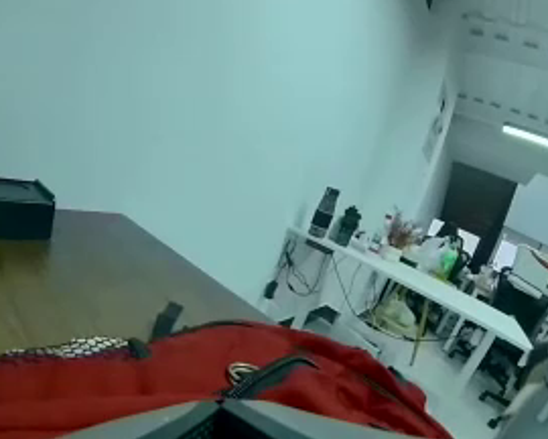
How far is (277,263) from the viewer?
1.598m

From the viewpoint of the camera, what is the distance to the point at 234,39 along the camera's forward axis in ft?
2.933

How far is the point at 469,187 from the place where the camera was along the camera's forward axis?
4.891 metres

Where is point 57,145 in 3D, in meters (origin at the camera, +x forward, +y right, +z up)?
(0.588, -0.483, 0.185)

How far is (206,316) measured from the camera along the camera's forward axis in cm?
43.6

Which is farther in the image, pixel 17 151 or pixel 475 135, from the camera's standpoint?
pixel 475 135

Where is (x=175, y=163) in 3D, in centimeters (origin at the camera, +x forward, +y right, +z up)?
(88.2, -28.8, 17.2)

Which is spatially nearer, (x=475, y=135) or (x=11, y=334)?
(x=11, y=334)

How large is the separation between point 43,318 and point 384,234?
1567 mm

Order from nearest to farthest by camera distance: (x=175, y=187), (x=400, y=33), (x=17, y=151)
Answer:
(x=17, y=151) < (x=175, y=187) < (x=400, y=33)

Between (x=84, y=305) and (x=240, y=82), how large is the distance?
0.864 metres

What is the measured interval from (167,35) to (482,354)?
170.9 centimetres

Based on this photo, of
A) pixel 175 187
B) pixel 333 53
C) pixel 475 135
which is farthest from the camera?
pixel 475 135

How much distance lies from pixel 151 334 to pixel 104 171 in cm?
53.5

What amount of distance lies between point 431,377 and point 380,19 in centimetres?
246.2

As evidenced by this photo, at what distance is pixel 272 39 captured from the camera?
40.36 inches

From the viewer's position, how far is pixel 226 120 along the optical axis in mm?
986

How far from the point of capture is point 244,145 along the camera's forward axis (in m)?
1.094

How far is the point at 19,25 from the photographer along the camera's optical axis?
1.439ft

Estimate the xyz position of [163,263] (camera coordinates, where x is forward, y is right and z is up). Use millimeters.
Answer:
(565, -214, -84)

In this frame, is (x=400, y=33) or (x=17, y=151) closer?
(x=17, y=151)

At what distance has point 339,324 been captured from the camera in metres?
1.935

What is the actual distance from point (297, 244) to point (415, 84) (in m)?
1.577
